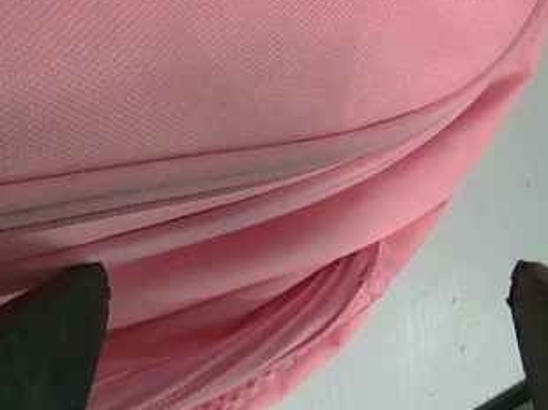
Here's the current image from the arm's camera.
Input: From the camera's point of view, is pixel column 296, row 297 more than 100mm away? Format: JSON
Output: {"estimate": true}
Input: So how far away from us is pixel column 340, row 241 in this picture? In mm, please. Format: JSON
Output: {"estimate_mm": 182}
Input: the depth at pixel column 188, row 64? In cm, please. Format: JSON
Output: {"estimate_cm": 13}
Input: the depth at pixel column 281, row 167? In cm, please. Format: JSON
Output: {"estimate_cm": 15}
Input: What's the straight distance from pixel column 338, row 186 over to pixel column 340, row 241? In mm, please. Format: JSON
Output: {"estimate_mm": 18}
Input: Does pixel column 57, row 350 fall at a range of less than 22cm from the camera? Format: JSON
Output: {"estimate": true}
